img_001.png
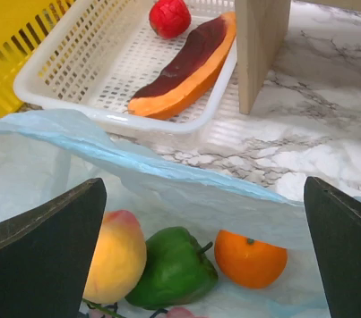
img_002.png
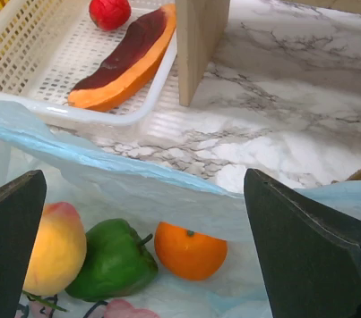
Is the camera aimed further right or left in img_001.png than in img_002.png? left
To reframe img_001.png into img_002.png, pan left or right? right
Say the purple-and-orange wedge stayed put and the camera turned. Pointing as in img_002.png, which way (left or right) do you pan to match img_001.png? left
